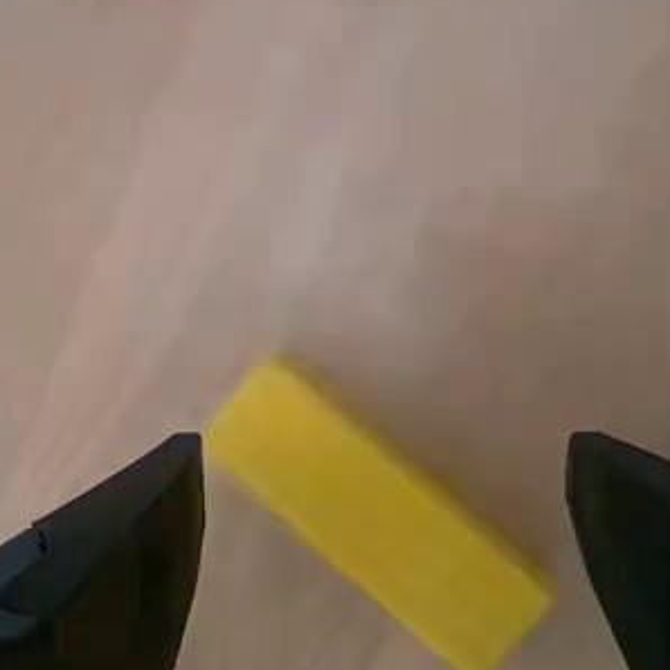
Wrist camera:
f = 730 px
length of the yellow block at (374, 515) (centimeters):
7.2
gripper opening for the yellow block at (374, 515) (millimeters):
25
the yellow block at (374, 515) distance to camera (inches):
5.6
